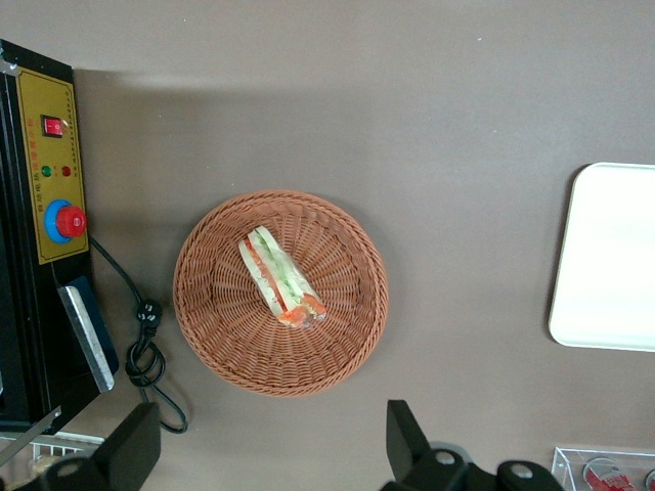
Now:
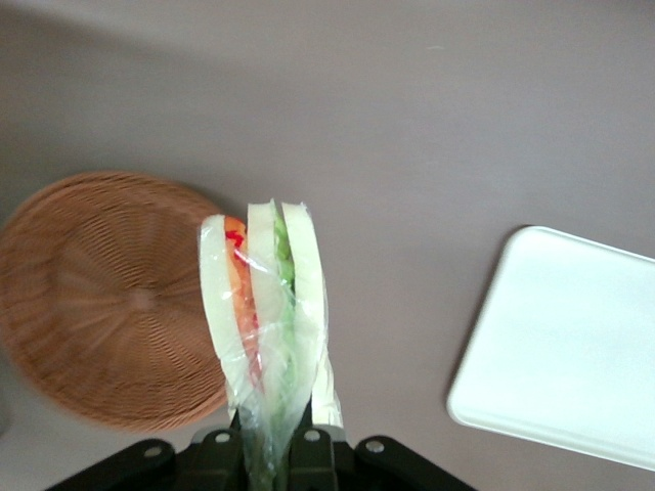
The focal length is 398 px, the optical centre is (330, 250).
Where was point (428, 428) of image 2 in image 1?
[536, 356]
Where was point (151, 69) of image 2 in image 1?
[258, 109]
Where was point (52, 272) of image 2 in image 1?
[210, 283]
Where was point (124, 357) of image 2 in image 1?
[274, 341]
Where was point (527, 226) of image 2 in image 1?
[589, 165]
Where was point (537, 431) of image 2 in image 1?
[636, 342]
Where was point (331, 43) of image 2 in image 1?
[393, 55]
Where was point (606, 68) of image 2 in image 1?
[632, 14]
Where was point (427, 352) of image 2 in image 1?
[522, 290]
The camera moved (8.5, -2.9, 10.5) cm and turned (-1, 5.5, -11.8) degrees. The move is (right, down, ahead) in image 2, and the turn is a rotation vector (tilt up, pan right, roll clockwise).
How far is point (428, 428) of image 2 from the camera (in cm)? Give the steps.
Same point in image 1: (536, 356)
Lens distortion: small
With the camera's turn undone = (536, 356) rotated by (1, -5.5, 11.8) degrees = (465, 379)
Disparity in y = 379 - 428 = -49 px
Pixels from centre = 379 - 250 = 129 px
Depth = (focal length × move down - pixels from centre × move ahead) / disparity = (398 × (-2.9) - 129 × 10.5) / (-49) = (-1154.2 - 1354.5) / (-49) = -2508.7 / (-49) = 51.2 cm
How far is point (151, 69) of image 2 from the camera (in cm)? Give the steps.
Same point in image 1: (258, 109)
Lens distortion: small
With the camera's turn undone = (258, 109) rotated by (1, -5.5, 11.8) degrees = (250, 82)
Disparity in x = 250 - 151 = 99 px
Pixels from centre = 250 - 330 = -80 px
Depth = (focal length × move right - pixels from centre × move ahead) / disparity = (398 × 8.5 - (-80) × 10.5) / 99 = (3383 - (-840)) / 99 = 4223 / 99 = 42.7 cm
